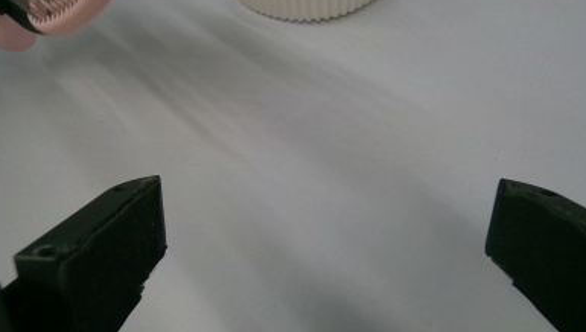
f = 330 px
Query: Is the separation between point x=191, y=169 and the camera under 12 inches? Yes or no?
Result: Yes
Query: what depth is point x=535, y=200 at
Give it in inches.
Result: Around 3 inches
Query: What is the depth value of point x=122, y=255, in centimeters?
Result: Around 6 centimeters
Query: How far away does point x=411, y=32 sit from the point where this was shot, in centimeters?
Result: Around 24 centimeters
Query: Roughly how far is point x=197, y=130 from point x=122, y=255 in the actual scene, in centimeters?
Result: Around 15 centimeters
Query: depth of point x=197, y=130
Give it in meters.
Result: Around 0.21 meters
